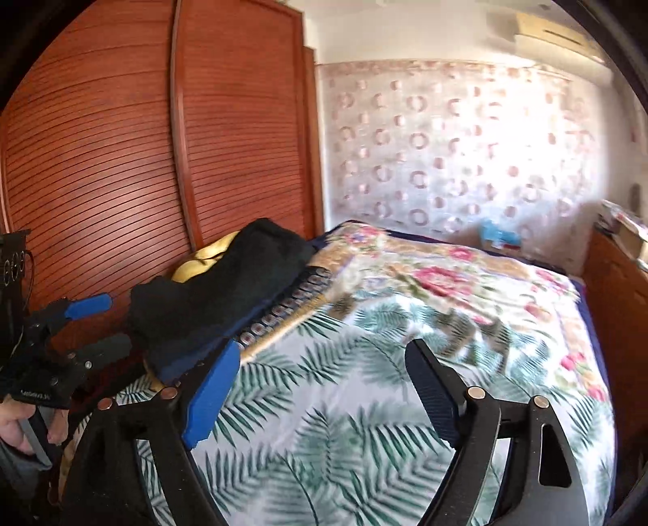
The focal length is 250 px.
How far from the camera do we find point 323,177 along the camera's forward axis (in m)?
2.181

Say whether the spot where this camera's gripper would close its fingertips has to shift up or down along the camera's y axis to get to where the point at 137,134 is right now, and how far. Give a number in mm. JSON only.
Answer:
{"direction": "up", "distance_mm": 476}

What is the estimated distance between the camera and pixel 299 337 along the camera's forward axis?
35.1 centimetres

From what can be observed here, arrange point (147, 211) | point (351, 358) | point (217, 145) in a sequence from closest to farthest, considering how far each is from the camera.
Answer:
1. point (351, 358)
2. point (147, 211)
3. point (217, 145)

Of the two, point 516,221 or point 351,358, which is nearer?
point 351,358

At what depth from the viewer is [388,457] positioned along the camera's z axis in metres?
0.189

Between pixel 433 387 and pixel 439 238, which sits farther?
pixel 439 238

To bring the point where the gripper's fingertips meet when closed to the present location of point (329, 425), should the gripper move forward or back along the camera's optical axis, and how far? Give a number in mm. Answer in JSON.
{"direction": "forward", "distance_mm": 100}

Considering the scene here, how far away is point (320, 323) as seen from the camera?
1.231 feet

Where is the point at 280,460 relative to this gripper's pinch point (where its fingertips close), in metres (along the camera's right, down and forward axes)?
(-0.044, 0.138, 0.064)

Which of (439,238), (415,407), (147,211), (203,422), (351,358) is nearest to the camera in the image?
(203,422)

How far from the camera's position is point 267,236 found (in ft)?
1.243

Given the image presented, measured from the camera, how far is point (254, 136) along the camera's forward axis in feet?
2.956

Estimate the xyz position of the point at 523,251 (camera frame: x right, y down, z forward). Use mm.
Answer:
(1447, -191, 1432)

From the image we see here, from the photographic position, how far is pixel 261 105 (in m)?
0.866

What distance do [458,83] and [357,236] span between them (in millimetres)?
1400

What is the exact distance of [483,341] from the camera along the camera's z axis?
578 millimetres

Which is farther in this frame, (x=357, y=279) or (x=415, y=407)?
(x=357, y=279)

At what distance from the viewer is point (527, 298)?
788 mm

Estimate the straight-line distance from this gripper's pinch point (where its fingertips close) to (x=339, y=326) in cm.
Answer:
23.9

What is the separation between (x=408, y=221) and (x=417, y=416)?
1.900 meters

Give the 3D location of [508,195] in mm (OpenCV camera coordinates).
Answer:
(1310, -582, 1390)

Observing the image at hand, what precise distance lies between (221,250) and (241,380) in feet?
1.975

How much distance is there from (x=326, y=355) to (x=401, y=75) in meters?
2.017

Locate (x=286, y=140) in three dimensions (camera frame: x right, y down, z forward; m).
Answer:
(-0.177, -0.641, 1.057)

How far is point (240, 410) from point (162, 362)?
108 millimetres

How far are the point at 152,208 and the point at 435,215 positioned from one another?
5.975 ft
